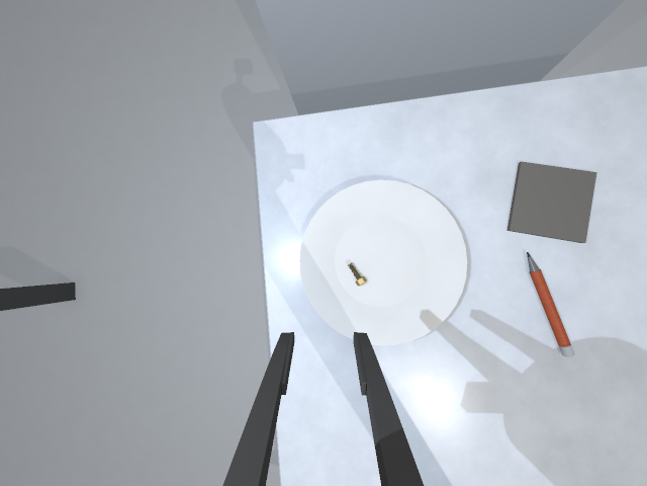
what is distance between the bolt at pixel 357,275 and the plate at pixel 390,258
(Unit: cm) Roughly 5.1 cm
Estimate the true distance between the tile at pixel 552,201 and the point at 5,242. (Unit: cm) Roughly 210.5 cm
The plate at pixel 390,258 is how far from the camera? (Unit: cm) Roughly 38.1 cm
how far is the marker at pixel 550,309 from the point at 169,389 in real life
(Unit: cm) Roughly 144.1 cm
